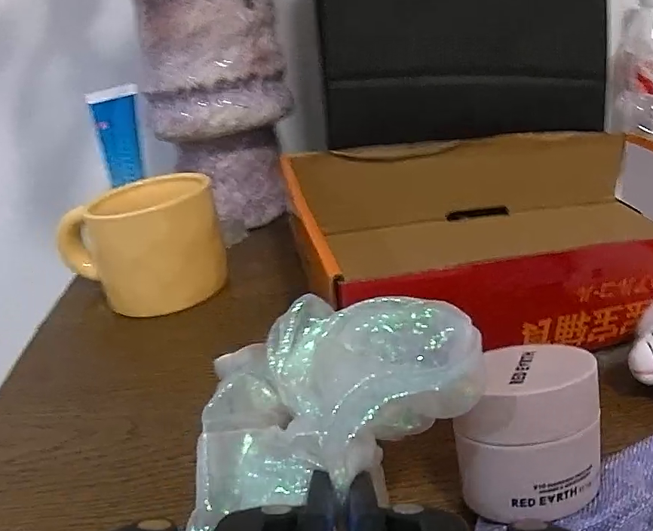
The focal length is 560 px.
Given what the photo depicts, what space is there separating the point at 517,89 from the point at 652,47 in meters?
0.22

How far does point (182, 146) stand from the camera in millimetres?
499

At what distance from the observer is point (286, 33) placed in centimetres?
54.5

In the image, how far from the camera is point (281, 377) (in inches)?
6.54

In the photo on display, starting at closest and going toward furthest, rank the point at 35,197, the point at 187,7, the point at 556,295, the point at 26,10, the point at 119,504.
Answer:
the point at 119,504, the point at 556,295, the point at 187,7, the point at 26,10, the point at 35,197

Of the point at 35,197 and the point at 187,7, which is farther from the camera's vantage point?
the point at 35,197

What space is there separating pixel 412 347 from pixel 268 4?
0.40 m

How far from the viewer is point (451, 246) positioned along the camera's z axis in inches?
17.12

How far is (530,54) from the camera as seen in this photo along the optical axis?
0.45m

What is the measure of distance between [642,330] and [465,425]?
13.9 centimetres

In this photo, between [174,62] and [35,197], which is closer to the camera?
[174,62]

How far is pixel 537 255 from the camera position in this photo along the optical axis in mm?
248

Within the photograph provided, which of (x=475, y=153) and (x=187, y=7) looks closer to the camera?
(x=187, y=7)

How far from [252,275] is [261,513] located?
0.34 meters

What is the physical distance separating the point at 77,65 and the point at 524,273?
20.58 inches

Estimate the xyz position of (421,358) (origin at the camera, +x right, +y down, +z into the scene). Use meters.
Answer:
(0.028, 0.027, 0.161)

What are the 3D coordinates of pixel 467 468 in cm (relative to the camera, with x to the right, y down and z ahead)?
(5.0, 7.1, 18.6)

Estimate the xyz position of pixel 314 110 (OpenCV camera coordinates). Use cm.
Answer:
(-1.3, -16.4, 57.8)

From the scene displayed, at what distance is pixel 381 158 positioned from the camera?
45.6 centimetres

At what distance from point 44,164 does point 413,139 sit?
0.42m

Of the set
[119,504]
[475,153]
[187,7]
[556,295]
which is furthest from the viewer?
[475,153]

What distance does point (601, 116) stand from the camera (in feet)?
1.55

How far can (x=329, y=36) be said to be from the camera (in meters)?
0.44
